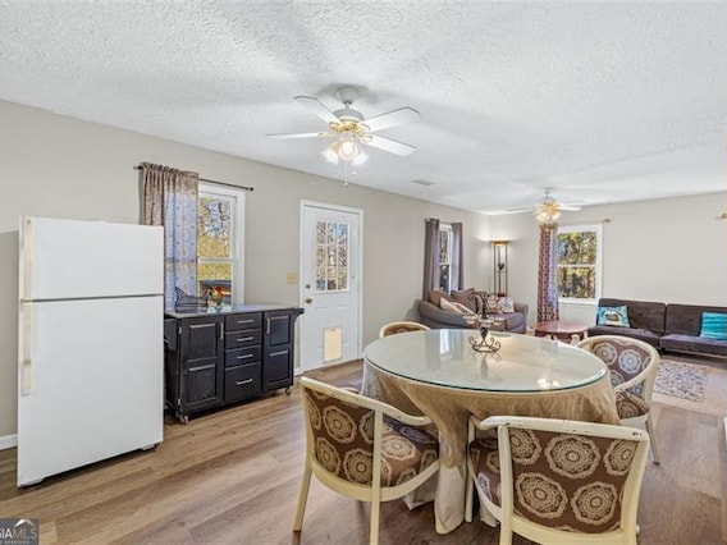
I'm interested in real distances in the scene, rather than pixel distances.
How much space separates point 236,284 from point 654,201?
266 inches

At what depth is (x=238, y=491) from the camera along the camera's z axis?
2.21 meters

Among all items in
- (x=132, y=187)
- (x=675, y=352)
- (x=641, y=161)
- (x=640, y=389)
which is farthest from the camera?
(x=675, y=352)

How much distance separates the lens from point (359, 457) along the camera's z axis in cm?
162

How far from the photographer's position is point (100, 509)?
2.05m

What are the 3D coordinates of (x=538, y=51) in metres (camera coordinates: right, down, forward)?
(0.96, -1.21, 1.99)

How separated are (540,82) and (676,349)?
4.97m

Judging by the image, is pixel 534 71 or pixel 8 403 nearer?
pixel 534 71

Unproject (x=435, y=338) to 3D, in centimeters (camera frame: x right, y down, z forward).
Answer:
(55, 50, 276)

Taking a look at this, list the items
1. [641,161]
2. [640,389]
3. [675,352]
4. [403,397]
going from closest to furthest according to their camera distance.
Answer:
[403,397] → [640,389] → [641,161] → [675,352]

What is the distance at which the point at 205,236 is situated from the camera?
383cm

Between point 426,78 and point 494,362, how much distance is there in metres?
1.79

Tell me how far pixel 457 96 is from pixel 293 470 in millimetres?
2789

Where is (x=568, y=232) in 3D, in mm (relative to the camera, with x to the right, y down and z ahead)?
(4017, -786, 7063)

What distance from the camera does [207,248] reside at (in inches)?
151

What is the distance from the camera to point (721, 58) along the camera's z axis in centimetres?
201

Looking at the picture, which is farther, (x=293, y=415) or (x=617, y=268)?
(x=617, y=268)

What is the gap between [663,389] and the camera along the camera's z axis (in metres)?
3.96

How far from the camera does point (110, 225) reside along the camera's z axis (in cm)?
247

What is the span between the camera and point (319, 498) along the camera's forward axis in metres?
2.16

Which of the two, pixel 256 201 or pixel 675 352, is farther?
pixel 675 352

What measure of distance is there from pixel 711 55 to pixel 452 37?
1470 mm

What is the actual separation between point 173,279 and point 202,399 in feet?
3.72
